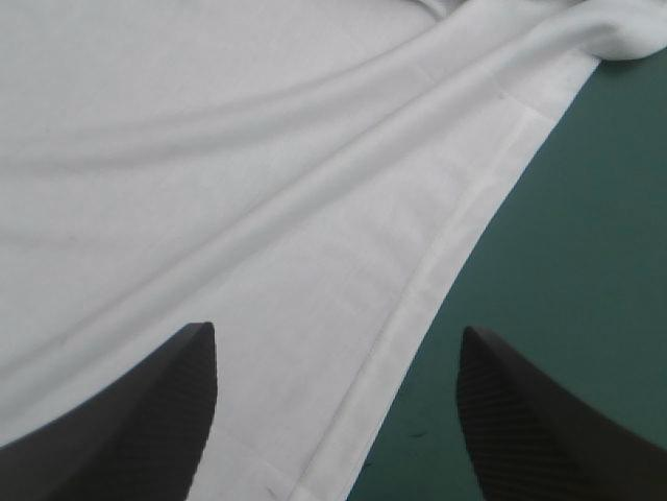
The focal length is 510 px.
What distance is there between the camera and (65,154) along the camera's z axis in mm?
290

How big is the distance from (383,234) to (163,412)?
0.211 metres

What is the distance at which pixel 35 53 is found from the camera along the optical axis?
11.58 inches

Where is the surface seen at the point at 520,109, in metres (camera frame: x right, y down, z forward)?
(0.108, -0.067, 0.296)

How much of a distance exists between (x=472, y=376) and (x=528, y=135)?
21.8 cm

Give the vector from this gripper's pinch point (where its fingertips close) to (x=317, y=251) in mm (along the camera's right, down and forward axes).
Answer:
(-10, -18, 166)

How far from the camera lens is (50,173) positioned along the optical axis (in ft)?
0.950

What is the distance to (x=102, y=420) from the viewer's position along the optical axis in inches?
3.08

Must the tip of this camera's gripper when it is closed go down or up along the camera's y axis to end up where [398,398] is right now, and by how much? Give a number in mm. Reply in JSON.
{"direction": "down", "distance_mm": 62}

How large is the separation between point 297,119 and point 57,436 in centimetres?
24.0

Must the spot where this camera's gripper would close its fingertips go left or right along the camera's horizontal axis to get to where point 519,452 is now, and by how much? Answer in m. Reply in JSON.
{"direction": "right", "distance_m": 0.031}

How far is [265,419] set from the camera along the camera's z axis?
0.282 meters

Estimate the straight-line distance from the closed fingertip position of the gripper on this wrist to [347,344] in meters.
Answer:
0.166

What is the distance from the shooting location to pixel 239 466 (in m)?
0.280

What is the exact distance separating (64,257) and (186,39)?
0.460 feet

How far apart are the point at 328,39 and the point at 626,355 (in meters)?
0.243

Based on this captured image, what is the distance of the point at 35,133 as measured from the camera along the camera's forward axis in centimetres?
29.1

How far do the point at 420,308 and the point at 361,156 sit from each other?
0.092 metres

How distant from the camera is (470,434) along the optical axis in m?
0.112

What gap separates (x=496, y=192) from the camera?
0.959ft

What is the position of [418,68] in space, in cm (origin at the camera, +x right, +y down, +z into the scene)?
(5.0, -9.1, 29.8)

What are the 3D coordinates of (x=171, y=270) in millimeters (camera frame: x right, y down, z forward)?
(-90, 25, 288)
